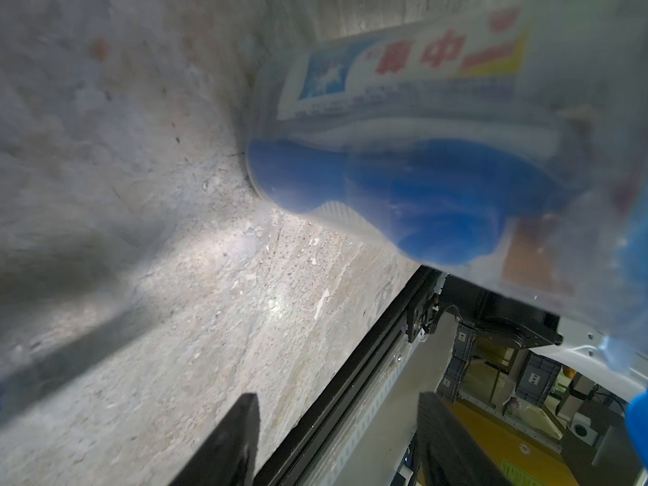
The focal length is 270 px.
- How far away from the viewer does the surface at x=209, y=54 sit? Answer in a sentence.
- The camera sees the surface at x=209, y=54 at a depth of 102 mm.
- how far away is the surface at x=229, y=444 from the camera in this shot
Answer in a sentence.
- Seen from the camera, the surface at x=229, y=444 lies at a depth of 71 mm.
- Calculate the distance from the surface at x=61, y=229 to the surface at x=229, y=444. Answer in a sentence.
- The vector from the surface at x=61, y=229 to the surface at x=229, y=444 has a length of 75 mm.
